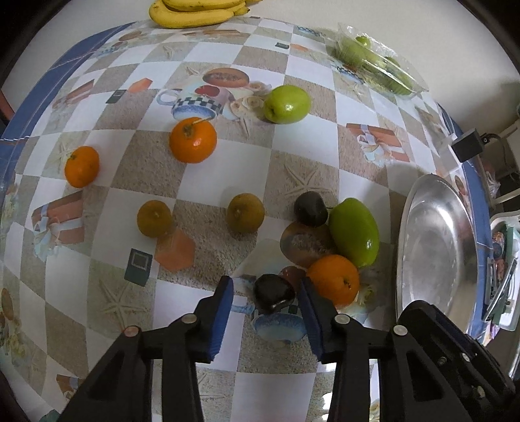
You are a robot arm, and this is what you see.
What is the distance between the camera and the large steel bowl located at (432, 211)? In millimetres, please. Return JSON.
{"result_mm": 194}
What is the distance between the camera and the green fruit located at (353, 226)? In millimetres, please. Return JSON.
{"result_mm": 133}
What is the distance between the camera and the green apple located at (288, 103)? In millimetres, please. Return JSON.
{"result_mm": 145}
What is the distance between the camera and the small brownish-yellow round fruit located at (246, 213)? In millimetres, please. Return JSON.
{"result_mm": 127}
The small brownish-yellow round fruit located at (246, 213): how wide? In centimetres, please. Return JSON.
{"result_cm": 2.5}
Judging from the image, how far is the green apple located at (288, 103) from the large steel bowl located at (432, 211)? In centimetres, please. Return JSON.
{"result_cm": 22.5}
